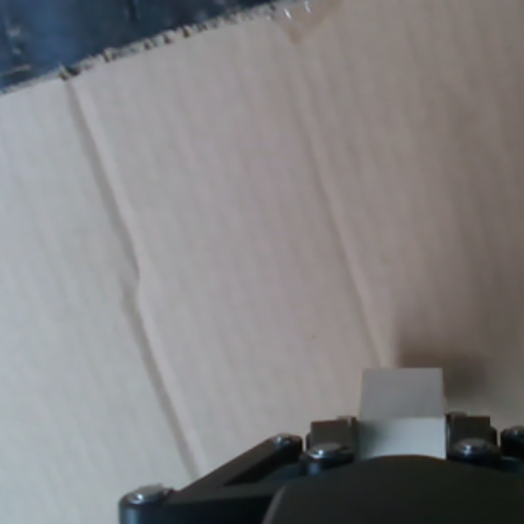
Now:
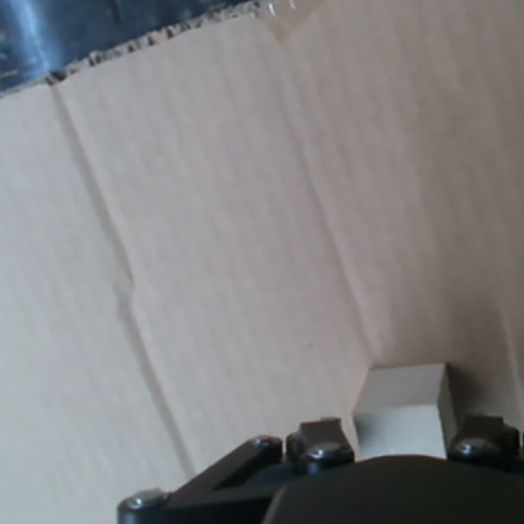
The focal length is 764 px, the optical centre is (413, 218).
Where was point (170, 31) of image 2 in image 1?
[186, 31]
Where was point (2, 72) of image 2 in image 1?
[15, 66]
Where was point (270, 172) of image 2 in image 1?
[280, 168]
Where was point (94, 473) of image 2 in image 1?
[91, 466]
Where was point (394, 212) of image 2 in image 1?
[399, 209]
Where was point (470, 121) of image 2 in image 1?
[474, 122]
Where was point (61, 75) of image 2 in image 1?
[75, 70]
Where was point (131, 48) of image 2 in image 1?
[147, 46]
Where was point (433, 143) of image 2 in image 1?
[438, 143]
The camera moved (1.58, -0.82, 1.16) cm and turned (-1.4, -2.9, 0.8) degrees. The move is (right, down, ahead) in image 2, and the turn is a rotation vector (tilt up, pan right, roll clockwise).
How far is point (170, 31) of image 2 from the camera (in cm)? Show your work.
In image 1: (186, 31)
Lens distortion: small
With the camera's turn undone = (186, 31) rotated by (1.4, 2.9, -0.8) degrees = (224, 17)
Disparity in x = 224 - 170 = 54 px
Pixels from centre = 224 - 413 = -189 px
Depth = (focal length * move right - pixels from centre * move ahead) / disparity = (764 * 1.58 - (-189) * 1.16) / 54 = (1207.12 - (-219.24)) / 54 = 1426.36 / 54 = 26.4 cm
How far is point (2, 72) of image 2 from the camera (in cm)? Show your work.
In image 1: (15, 66)
Lens distortion: small
With the camera's turn undone = (15, 66) rotated by (1.4, 2.9, -0.8) degrees = (59, 56)
Disparity in x = 59 - 2 = 57 px
Pixels from centre = 59 - 413 = -354 px
Depth = (focal length * move right - pixels from centre * move ahead) / disparity = (764 * 1.58 - (-354) * 1.16) / 57 = (1207.12 - (-410.64)) / 57 = 1617.76 / 57 = 28.4 cm
